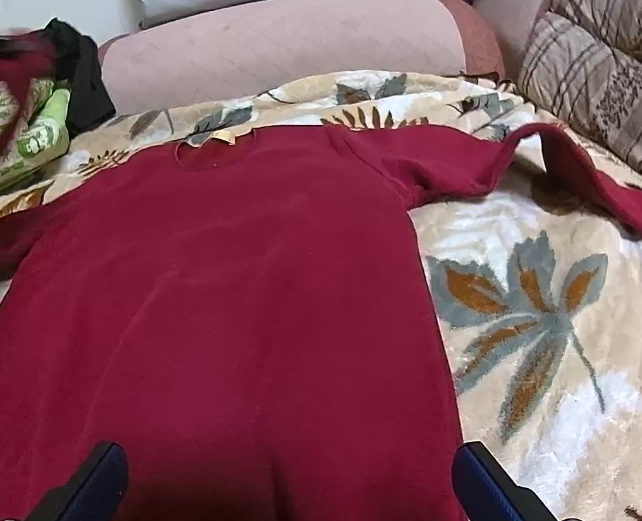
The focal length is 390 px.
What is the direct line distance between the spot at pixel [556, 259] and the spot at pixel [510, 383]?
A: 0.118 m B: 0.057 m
A

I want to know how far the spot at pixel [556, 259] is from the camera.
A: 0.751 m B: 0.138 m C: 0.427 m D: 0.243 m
D

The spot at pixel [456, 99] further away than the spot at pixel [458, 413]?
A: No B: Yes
B

